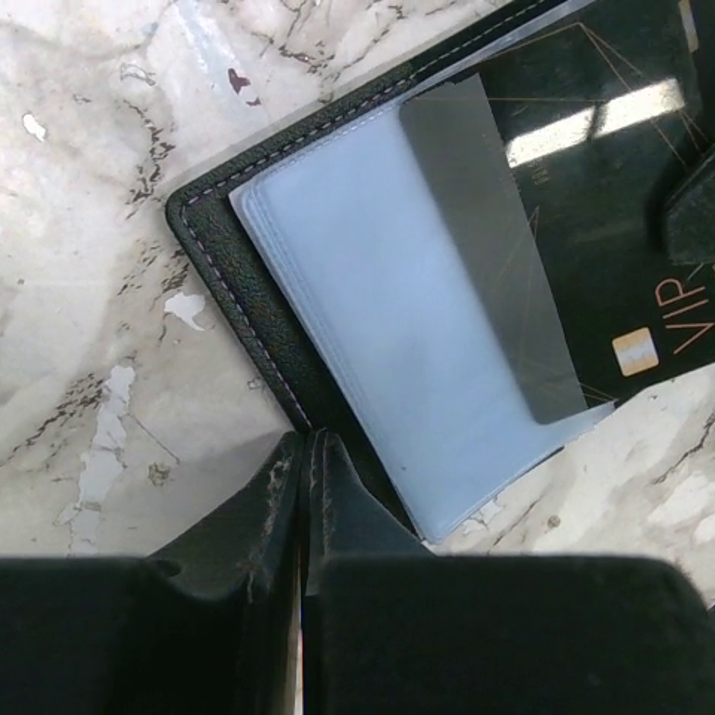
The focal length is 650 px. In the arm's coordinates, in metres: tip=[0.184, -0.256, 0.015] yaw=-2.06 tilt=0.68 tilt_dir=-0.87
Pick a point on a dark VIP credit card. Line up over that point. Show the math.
Dark VIP credit card: pixel (593, 85)
Where the gripper would land: (306, 440)
Gap right in the picture ≈ 0.057 m
Gap up in the picture ≈ 0.078 m
Picture right, in the arm's axes = (cos(yaw), sin(yaw)) = (cos(-2.06), sin(-2.06)) = (-0.470, -0.883)
Picture up, in the arm's axes = (-sin(yaw), cos(yaw)) = (0.883, -0.470)
Move = gap right * picture right + gap up * picture up = 0.057 * (-0.470, -0.883) + 0.078 * (0.883, -0.470) = (0.042, -0.087) m
New position = tip + move = (0.184, -0.256) + (0.042, -0.087) = (0.226, -0.343) m
Length of the move = sqrt(0.042^2 + (-0.087)^2) = 0.097 m
Already lined up (within 0.02 m)? 0.097 >= 0.02, so no
